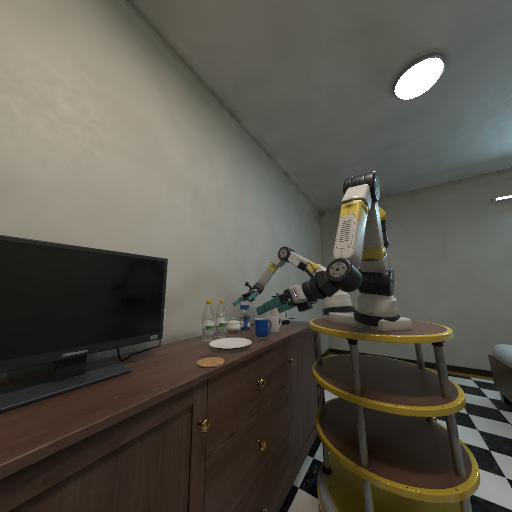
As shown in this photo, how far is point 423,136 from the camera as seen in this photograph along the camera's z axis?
2005 mm

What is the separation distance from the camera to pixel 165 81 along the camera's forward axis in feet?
3.929

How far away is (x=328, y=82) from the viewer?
147.4 centimetres

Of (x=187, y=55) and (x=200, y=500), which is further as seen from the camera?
(x=187, y=55)

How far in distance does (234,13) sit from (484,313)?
154.56 inches

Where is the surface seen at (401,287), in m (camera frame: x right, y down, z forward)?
(2.220, 0.481, 2.987)

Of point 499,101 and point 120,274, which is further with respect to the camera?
point 499,101

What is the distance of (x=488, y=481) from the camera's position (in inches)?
42.96

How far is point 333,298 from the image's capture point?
1046mm

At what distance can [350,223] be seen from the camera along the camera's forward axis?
0.565 meters

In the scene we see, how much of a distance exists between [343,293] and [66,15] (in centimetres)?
176.0

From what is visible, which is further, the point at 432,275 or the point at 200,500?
the point at 432,275

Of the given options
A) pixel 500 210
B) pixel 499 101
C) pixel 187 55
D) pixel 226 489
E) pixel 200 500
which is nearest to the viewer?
pixel 200 500

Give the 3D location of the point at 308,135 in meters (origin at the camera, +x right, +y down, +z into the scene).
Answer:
(0.529, -1.214, 1.973)

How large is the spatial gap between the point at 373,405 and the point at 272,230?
5.560ft

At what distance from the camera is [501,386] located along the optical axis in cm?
179.2

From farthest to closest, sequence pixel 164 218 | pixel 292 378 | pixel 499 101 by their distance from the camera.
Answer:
pixel 499 101 > pixel 292 378 > pixel 164 218

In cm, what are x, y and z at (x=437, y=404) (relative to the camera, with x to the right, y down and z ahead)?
(61.3, 50.2, 66.2)

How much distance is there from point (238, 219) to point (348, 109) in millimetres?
1351

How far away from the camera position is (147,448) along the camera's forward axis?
0.486 metres

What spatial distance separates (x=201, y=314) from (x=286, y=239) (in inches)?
60.14

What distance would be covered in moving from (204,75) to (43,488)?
2019mm

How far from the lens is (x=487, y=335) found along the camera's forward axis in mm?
2443
